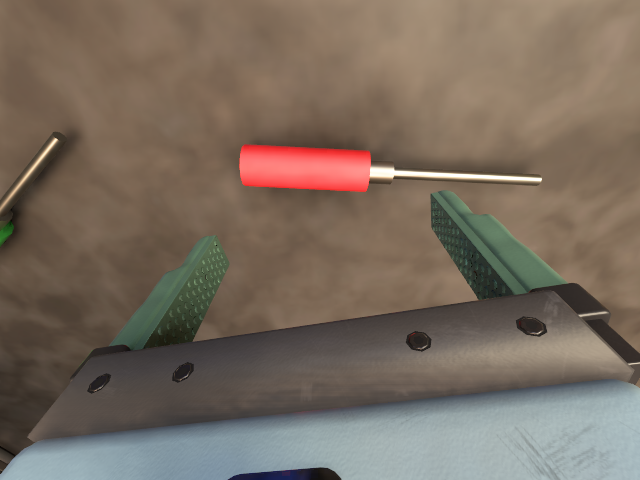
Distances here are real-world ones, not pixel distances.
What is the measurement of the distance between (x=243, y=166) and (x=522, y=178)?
0.622ft

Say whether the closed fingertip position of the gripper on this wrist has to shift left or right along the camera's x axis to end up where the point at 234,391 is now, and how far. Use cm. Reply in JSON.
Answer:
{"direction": "left", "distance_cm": 1.8}

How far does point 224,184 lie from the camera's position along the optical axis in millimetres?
223

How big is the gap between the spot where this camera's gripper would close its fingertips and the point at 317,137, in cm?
8.5

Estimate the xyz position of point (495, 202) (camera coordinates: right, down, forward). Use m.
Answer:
(0.138, -0.029, 0.227)

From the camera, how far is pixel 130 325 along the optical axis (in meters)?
0.102

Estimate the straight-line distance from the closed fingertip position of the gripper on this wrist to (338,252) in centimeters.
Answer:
10.3

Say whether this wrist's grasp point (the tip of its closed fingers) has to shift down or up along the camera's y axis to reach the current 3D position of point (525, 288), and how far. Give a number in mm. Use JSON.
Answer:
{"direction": "down", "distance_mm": 18}

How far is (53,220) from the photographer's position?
9.51 inches

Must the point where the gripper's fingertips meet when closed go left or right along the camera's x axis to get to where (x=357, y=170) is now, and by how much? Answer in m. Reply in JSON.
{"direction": "right", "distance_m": 0.023}

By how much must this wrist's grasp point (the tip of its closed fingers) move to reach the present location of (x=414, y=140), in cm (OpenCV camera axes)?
(6.5, -6.5, 5.1)

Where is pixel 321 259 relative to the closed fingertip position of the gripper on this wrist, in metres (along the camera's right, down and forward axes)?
(0.000, 0.022, 0.105)

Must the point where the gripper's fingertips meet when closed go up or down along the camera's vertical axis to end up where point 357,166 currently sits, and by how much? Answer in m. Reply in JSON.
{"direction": "up", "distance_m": 0.043}

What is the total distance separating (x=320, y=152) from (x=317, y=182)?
20mm

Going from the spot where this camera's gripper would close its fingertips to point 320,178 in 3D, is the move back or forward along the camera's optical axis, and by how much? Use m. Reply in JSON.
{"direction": "forward", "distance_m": 0.039}

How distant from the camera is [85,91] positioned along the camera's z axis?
19.1 cm

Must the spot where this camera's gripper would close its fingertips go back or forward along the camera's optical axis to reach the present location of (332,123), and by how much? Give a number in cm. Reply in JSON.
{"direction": "forward", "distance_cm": 4.6}

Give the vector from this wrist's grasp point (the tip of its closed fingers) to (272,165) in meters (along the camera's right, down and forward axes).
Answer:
(-0.032, -0.044, 0.035)

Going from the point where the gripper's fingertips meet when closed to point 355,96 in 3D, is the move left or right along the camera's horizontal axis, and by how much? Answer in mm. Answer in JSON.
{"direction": "right", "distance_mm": 22}
